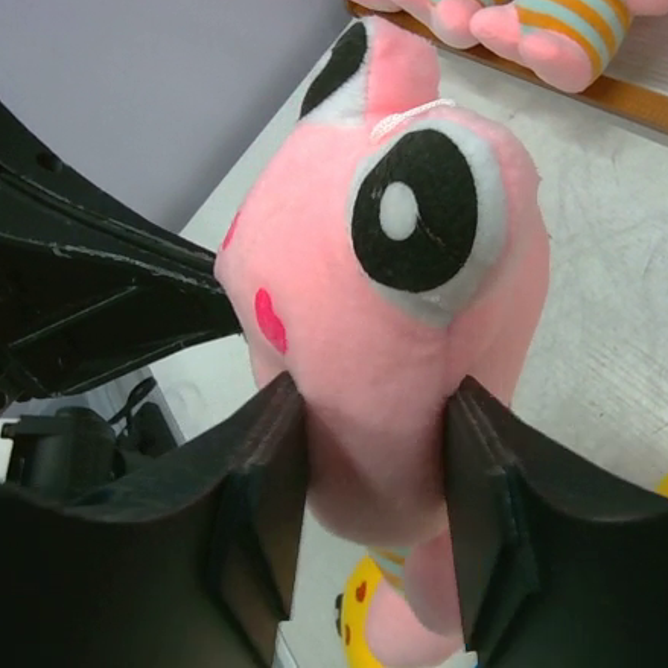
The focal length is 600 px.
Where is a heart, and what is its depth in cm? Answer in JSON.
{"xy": [270, 324], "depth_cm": 13.5}
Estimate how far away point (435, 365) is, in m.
0.12
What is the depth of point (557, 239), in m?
0.43
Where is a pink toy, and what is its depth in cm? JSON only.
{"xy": [382, 268], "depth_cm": 11.5}
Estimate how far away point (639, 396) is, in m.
0.36
